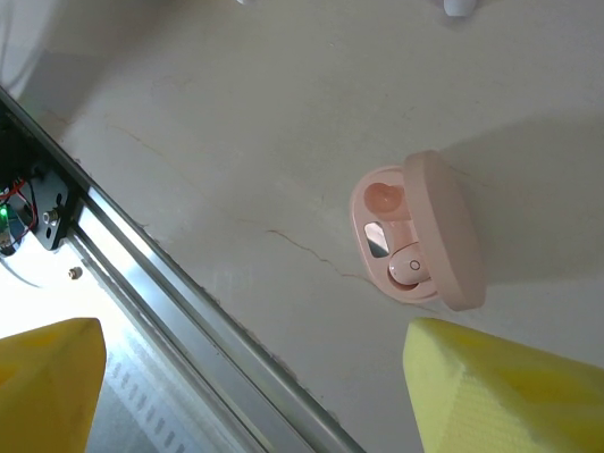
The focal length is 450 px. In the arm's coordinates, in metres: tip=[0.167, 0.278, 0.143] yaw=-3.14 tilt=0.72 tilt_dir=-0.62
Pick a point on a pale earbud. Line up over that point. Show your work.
Pale earbud: pixel (408, 268)
Where the gripper would land: (409, 246)
Gap right in the image ≈ 0.000 m
Gap up in the image ≈ -0.008 m
Image right, in the arm's axes = (cos(yaw), sin(yaw)) = (cos(-3.14), sin(-3.14)) = (-1.000, -0.002)
Image up, in the arm's axes = (-sin(yaw), cos(yaw)) = (0.002, -1.000)
Move = gap right × image right + gap up × image up = 0.000 × (-1.000, -0.002) + (-0.008) × (0.002, -1.000) = (0.000, 0.008) m
Goal = tip + move = (0.167, 0.278) + (0.000, 0.008) = (0.167, 0.286) m
Distance to move = √(0.000² + 0.008²) = 0.008 m
Lined up before the move (within 0.02 m)? 0.008 < 0.02, so yes
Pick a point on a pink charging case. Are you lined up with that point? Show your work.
Pink charging case: pixel (411, 203)
Where the gripper would land: (409, 246)
Gap right in the image ≈ 0.008 m
Gap up in the image ≈ 0.022 m
Image right, in the arm's axes = (cos(yaw), sin(yaw)) = (cos(-3.14), sin(-3.14)) = (-1.000, -0.002)
Image up, in the arm's axes = (-sin(yaw), cos(yaw)) = (0.002, -1.000)
Move = gap right × image right + gap up × image up = 0.008 × (-1.000, -0.002) + 0.022 × (0.002, -1.000) = (-0.008, -0.022) m
Goal = tip + move = (0.167, 0.278) + (-0.008, -0.022) = (0.159, 0.256) m
Distance to move = √((-0.008)² + (-0.022)²) = 0.023 m
Lined up (within 0.02 m)? 0.023 ≥ 0.02, so no
